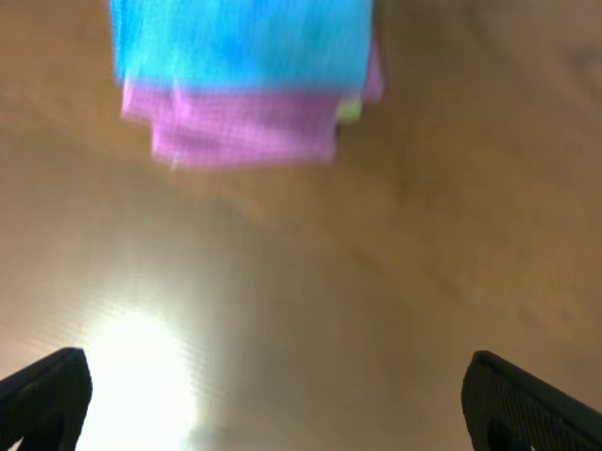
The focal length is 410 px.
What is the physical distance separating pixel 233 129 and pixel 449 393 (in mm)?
308

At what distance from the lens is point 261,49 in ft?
0.886

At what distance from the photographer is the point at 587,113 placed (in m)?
0.399

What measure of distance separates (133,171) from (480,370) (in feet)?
1.046

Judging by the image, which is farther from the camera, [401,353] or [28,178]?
[401,353]

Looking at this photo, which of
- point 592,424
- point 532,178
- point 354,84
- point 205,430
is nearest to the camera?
point 592,424

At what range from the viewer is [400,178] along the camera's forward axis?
1.228 ft

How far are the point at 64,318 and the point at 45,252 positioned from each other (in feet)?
0.194

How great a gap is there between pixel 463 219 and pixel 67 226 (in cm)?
35.1

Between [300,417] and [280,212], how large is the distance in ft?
0.611

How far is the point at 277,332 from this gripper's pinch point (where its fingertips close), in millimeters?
274

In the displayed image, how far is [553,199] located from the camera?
0.396m

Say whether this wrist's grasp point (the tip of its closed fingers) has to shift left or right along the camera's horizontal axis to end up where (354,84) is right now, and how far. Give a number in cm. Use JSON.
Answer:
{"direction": "right", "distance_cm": 4.5}

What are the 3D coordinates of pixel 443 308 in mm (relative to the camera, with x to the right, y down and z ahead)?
(130, 77, 383)

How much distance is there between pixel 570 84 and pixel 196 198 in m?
0.362

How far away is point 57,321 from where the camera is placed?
33.3 centimetres

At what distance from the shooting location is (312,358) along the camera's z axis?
0.367 metres

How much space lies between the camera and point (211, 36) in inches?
10.22

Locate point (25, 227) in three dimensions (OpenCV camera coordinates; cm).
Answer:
(-23.4, 0.2, 32.8)

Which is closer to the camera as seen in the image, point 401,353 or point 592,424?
point 592,424

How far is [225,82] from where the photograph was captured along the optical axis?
0.870ft

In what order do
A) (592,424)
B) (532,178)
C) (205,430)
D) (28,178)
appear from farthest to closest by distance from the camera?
(532,178) > (205,430) > (28,178) > (592,424)

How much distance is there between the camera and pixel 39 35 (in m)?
0.326

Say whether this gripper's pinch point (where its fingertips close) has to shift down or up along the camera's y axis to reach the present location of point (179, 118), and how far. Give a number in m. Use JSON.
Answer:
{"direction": "up", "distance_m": 0.109}

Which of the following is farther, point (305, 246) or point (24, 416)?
point (305, 246)

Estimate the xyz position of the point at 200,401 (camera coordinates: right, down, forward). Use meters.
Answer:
(-0.090, 0.156, 0.353)

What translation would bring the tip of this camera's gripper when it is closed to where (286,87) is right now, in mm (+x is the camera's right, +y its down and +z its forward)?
(-3, -129, 183)
